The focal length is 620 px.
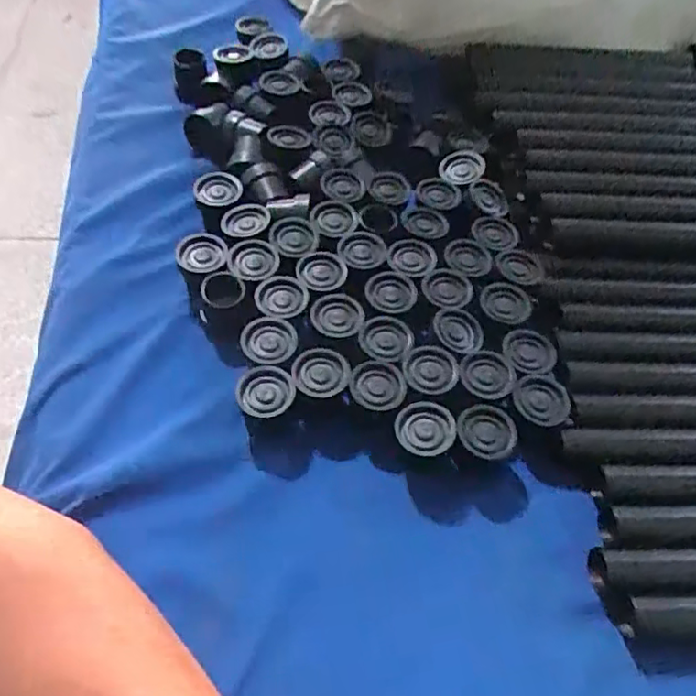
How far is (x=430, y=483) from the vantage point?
1.239 feet

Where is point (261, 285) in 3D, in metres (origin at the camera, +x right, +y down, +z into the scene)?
(-0.058, -0.042, 0.418)

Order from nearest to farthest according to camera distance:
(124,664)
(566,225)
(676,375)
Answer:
(124,664)
(676,375)
(566,225)

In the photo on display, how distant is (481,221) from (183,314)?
231 millimetres

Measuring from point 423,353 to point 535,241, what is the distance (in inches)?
6.24

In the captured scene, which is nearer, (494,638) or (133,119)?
(494,638)

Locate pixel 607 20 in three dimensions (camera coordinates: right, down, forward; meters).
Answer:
(0.282, -0.355, 0.673)

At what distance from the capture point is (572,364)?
42.2cm

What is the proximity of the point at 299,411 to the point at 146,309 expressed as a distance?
135 mm

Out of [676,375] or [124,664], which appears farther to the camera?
[676,375]

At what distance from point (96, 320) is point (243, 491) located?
162 millimetres

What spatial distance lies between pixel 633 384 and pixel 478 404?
12.4 cm

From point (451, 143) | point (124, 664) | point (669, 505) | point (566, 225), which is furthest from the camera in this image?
point (451, 143)

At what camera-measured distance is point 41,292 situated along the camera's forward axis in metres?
1.282

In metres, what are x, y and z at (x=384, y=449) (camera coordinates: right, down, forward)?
(0.022, 0.062, 0.379)

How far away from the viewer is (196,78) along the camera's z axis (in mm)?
518

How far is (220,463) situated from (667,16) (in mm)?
700

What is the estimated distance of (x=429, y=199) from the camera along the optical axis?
1.594 ft

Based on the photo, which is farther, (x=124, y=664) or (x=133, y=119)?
(x=133, y=119)

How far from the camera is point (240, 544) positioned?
0.354 metres

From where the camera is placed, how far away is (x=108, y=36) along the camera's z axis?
588 mm

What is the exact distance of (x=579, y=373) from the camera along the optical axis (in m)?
0.418

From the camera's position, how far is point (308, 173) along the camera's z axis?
0.482m
